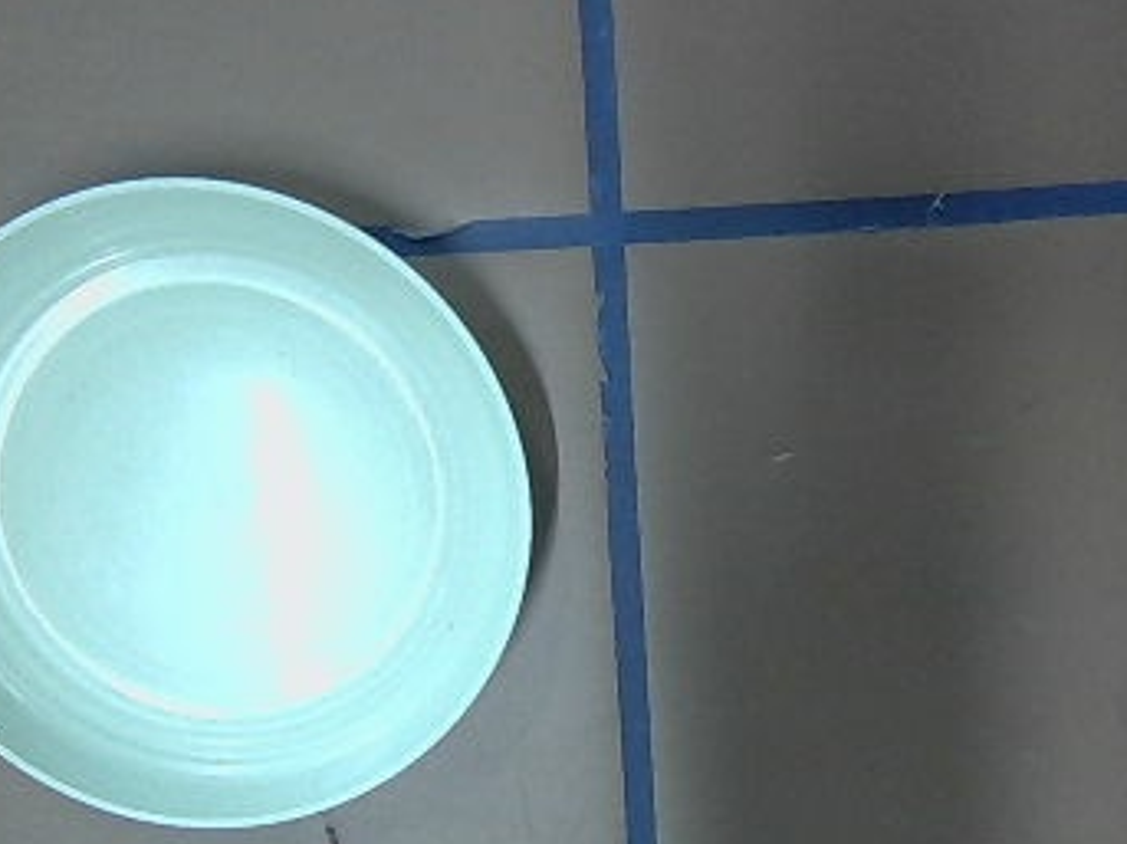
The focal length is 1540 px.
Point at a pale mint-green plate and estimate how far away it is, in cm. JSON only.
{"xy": [195, 477], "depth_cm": 47.4}
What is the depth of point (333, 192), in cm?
46.0
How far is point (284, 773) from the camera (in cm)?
48.9
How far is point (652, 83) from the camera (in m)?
0.455
